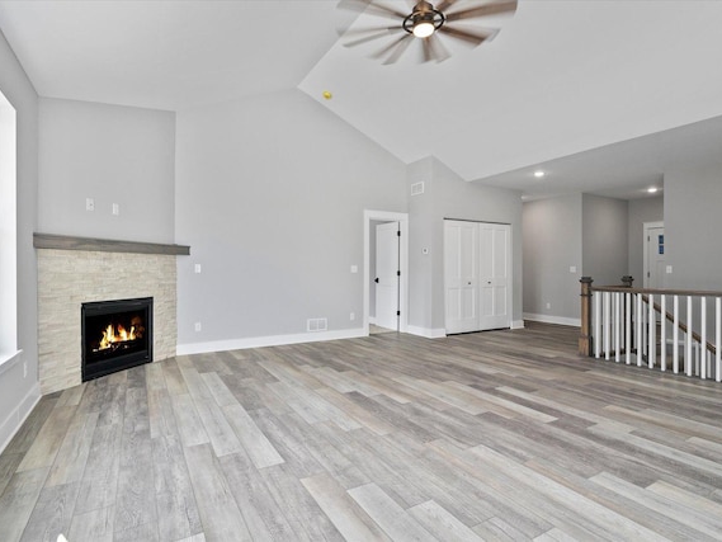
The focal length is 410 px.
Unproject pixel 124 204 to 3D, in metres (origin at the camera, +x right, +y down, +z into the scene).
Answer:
(-2.69, -0.75, 4.75)

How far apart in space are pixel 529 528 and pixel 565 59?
13.7ft

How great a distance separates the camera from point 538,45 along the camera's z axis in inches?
157

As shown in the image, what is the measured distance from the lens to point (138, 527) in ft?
6.03

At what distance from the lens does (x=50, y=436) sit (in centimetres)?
288

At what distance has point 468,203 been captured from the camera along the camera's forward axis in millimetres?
7148

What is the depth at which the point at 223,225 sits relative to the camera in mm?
5660

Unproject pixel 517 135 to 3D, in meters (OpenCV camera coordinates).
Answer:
(2.12, -1.84, 5.50)

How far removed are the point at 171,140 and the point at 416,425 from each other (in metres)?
4.55

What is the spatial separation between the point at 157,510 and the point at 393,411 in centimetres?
178

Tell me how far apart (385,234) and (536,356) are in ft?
11.5

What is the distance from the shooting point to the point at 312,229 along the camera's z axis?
250 inches

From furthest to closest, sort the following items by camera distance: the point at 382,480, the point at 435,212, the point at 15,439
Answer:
the point at 435,212 > the point at 15,439 > the point at 382,480

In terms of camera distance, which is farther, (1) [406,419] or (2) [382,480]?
(1) [406,419]

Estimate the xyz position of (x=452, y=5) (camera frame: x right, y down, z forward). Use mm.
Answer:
(692, -2002, 3078)

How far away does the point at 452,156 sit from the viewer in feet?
21.6

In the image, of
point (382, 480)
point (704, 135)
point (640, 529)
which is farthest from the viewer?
point (704, 135)

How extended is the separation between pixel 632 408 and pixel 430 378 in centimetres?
176

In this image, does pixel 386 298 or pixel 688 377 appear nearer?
pixel 688 377

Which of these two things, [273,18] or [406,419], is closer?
[406,419]

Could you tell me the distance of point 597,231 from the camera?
318 inches

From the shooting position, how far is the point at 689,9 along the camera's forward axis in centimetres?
321

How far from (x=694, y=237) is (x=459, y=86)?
4.17m
